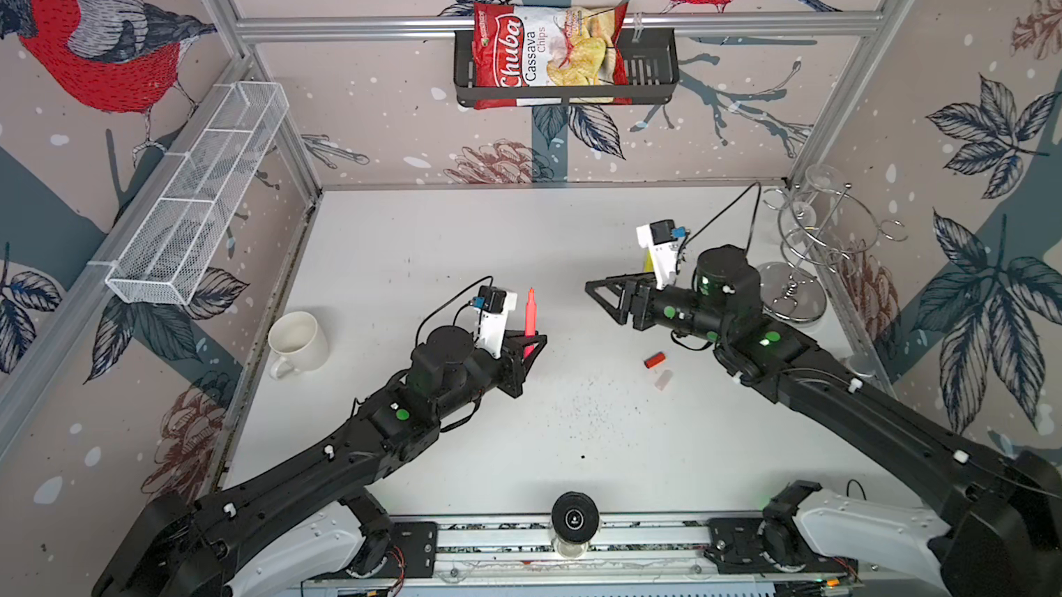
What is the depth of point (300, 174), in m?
1.207
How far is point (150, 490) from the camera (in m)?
0.747
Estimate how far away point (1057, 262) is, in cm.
63.7
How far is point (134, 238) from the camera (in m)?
0.675
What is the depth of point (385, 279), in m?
1.068
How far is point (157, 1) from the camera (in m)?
0.778
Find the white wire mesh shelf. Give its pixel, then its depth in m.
(169, 252), 0.717 m
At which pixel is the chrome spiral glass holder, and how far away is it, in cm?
(816, 225), 98.2 cm
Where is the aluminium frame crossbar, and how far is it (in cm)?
(247, 26), 93.7 cm
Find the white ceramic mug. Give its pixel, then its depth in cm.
(300, 342), 87.4 cm
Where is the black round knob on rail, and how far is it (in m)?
(574, 516), 0.672 m
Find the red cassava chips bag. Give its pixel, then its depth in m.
(515, 44), 0.891 m
